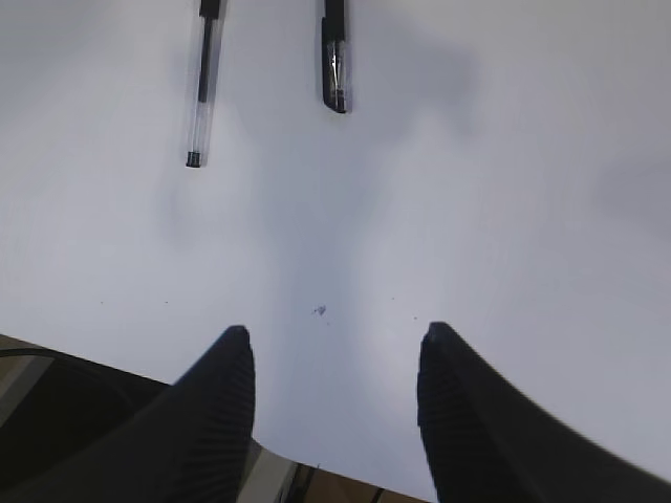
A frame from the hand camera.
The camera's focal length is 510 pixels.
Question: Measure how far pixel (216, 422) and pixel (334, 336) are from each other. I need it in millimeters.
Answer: 223

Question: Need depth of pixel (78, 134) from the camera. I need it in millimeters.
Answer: 302

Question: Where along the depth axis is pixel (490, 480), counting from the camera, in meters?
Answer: 0.07

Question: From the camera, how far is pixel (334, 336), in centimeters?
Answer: 31

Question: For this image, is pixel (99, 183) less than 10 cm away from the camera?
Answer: no

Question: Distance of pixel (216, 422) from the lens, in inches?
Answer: 3

